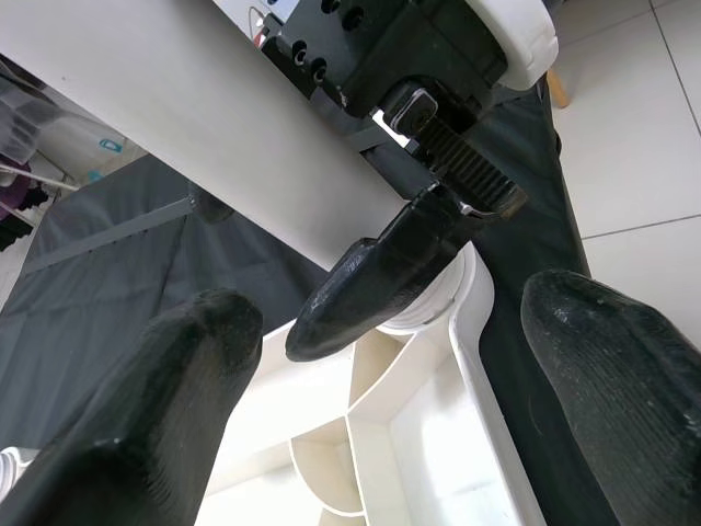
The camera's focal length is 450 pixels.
### what is distance between point (x=122, y=29) and point (x=302, y=38)
Use inches.
2.1 inches

### What's the distance from my viewpoint to point (x=302, y=38) (inches)?
5.0 inches

### Need depth of point (x=274, y=102) from the camera. Use inches.
6.0 inches

### I'd like the distance from the camera to point (x=75, y=372). Use inches.
18.5 inches

### Where along the depth axis is point (x=595, y=302), counting from the camera (inches)?
3.0 inches

### Is point (x=122, y=29) in excess of 8.7 inches from the lens? (yes/no)
no

### Say the depth of point (x=668, y=324). Use inches.
2.7 inches

